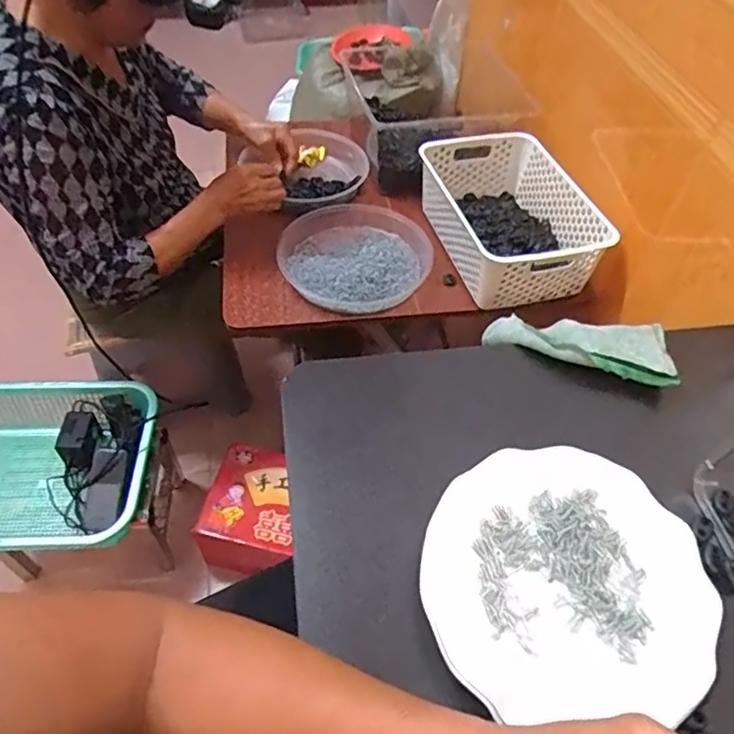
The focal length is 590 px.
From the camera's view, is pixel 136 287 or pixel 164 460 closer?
pixel 136 287

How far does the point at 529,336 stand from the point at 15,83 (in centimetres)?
77.7

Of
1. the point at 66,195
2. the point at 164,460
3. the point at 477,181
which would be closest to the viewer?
the point at 66,195

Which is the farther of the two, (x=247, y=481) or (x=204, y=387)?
(x=204, y=387)

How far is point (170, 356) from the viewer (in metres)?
1.226

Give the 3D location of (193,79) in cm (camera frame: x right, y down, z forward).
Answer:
(-33.8, -55.9, 114.2)

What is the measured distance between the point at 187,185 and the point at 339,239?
0.323 m

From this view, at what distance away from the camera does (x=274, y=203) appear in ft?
3.185

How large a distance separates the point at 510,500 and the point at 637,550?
9.1cm

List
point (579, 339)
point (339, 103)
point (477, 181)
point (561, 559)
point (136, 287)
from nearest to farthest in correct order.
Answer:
point (561, 559)
point (579, 339)
point (136, 287)
point (477, 181)
point (339, 103)

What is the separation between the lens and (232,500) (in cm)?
112.9

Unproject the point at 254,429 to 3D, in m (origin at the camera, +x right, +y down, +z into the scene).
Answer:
(-0.275, 0.154, 1.438)

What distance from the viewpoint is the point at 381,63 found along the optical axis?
4.661 ft

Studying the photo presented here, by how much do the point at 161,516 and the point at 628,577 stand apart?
1060 mm

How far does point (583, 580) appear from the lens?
1.304 feet

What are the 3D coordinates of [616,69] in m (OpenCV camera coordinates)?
(0.425, -0.508, 1.002)

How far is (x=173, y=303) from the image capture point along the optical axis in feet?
3.644

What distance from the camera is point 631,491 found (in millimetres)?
421

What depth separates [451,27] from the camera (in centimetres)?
141.8

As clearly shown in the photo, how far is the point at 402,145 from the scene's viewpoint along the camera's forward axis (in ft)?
3.462

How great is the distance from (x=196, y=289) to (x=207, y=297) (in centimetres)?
3.4

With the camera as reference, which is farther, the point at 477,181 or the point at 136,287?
the point at 477,181

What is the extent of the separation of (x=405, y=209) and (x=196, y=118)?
473 millimetres
